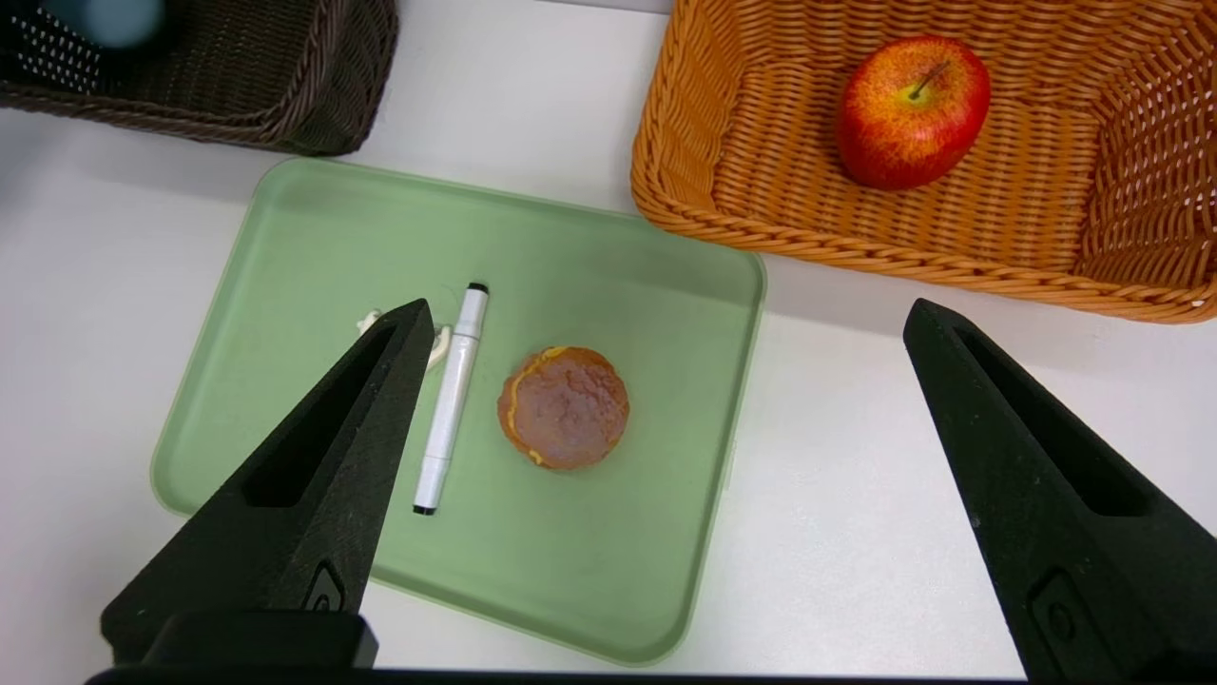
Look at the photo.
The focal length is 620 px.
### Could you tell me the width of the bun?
About 7.2cm

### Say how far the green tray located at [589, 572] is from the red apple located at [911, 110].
About 31.9cm

